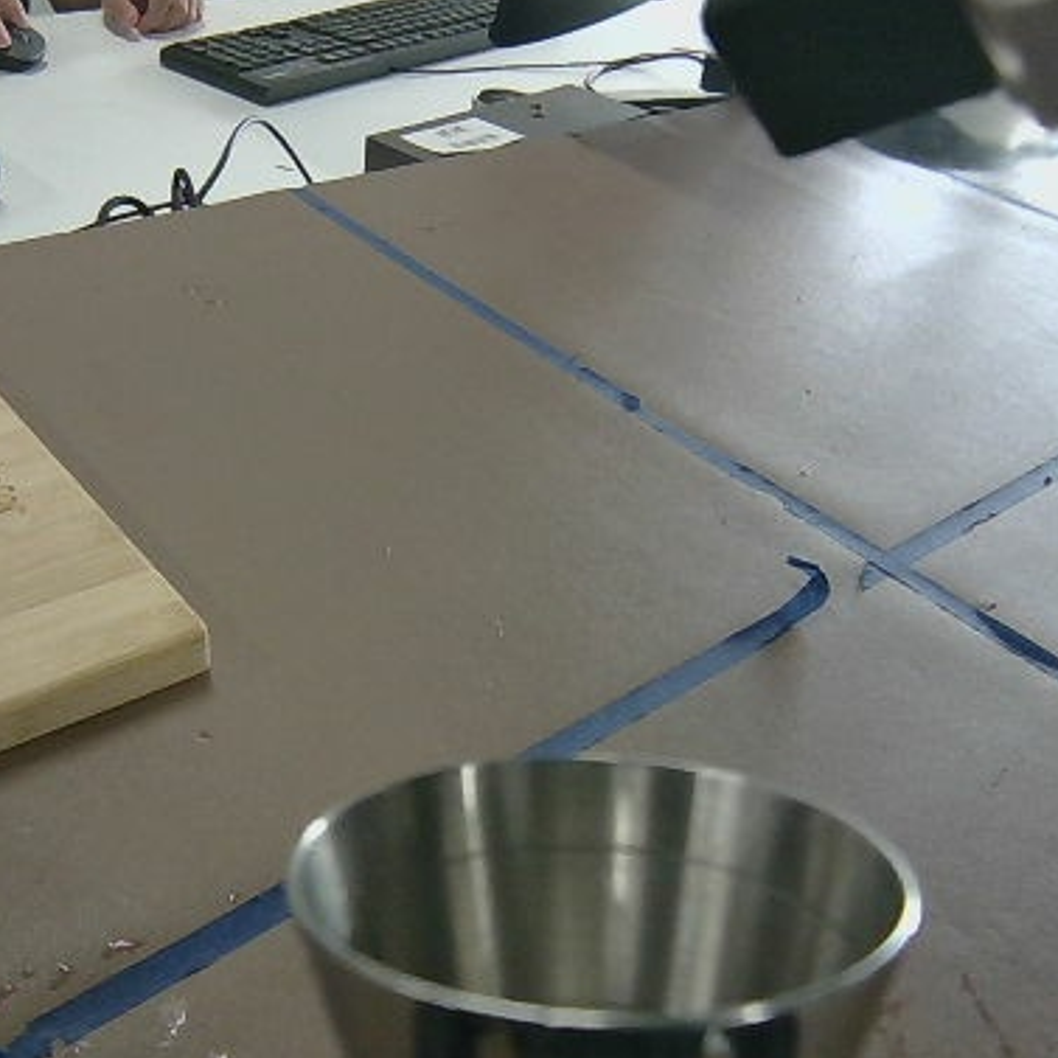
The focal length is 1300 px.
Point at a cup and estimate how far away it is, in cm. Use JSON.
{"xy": [601, 975], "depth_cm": 15.3}
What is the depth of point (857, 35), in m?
0.120
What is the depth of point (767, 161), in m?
0.833
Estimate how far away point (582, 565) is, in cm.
46.7
